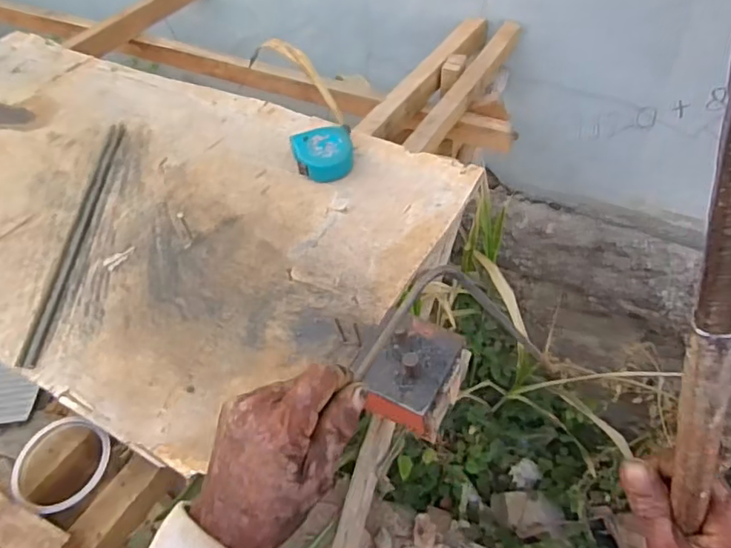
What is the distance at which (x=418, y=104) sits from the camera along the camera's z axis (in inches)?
42.71

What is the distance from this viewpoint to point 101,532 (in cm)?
58.0

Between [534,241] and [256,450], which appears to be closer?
[256,450]

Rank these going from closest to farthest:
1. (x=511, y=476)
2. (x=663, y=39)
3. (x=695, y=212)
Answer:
1. (x=663, y=39)
2. (x=695, y=212)
3. (x=511, y=476)

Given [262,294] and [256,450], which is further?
[262,294]

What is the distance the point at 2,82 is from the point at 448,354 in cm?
95.3

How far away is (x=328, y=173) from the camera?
769 millimetres

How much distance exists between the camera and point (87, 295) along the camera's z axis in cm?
68.6

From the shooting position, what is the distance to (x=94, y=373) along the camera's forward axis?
622 mm

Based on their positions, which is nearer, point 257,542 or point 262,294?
point 257,542

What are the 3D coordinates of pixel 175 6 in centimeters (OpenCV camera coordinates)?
(-51.7, -73.1, 151.2)

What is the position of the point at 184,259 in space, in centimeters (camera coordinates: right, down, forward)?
(-22.3, -1.9, 71.0)

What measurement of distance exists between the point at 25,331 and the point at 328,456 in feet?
1.530

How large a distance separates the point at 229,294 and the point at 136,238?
0.543 feet

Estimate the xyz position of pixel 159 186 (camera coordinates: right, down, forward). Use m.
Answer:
(-0.287, -0.124, 0.797)

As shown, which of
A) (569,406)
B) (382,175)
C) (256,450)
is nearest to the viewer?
(256,450)

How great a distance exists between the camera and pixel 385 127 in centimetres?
100.6

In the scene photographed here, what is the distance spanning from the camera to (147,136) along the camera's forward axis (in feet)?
2.870

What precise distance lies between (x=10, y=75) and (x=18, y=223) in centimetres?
43.9

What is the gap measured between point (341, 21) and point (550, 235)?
0.806 m

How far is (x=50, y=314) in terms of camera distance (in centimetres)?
67.3

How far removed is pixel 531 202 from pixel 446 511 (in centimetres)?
102.9

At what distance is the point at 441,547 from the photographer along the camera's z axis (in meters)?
1.387
